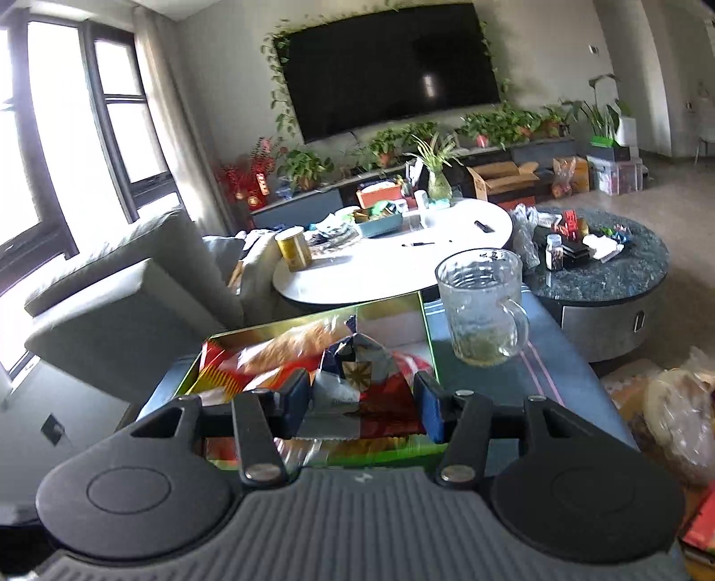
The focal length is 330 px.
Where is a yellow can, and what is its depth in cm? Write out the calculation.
Location: (291, 241)
Edge pixels: (287, 229), (303, 268)
Span in pixels = √((303 - 287)² + (268 - 229)²) = 42 px
Real span ≈ 13.0 cm
Distance from the camera = focal length · real span / span in pixels = 330 · 13.0 / 42 = 102.1 cm
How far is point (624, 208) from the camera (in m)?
1.66
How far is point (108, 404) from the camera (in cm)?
102.7
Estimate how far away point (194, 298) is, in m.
0.64
